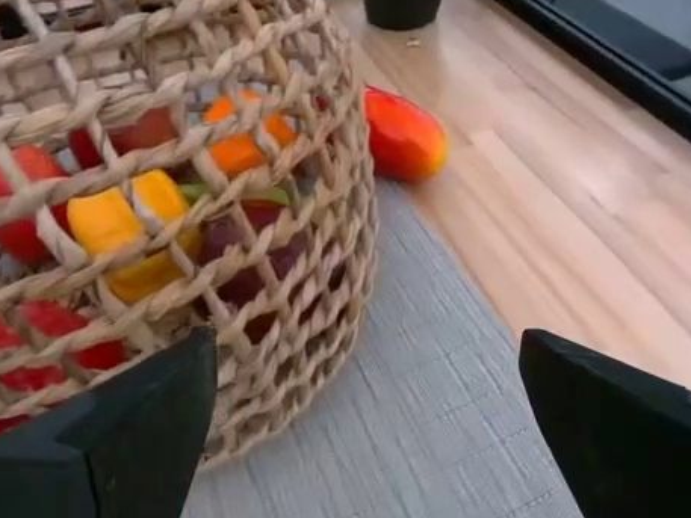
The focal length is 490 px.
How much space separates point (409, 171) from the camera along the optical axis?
14.18 inches

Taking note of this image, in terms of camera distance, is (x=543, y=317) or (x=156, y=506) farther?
(x=543, y=317)

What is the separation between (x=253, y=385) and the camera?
0.204 meters

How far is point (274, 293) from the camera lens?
19.4cm

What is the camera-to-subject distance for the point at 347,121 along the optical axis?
218mm

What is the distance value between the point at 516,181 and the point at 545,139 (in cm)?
6.1

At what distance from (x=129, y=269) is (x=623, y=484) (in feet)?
0.502

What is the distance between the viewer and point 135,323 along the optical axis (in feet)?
0.537

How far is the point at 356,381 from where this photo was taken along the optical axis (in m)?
0.278

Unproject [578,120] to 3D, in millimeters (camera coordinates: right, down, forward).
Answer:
(199, -119, 422)

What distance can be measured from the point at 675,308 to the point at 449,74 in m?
0.293

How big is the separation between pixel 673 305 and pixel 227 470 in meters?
0.278

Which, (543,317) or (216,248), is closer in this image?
(216,248)

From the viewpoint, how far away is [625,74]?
438mm

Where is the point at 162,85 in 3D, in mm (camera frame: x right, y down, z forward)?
(-60, -57, 158)

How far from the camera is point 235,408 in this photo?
208 mm

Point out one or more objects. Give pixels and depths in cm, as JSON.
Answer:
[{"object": "red-orange fruit", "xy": [405, 133], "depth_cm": 35.1}]

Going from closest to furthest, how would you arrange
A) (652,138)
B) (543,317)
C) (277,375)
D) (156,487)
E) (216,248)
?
(156,487), (216,248), (277,375), (543,317), (652,138)
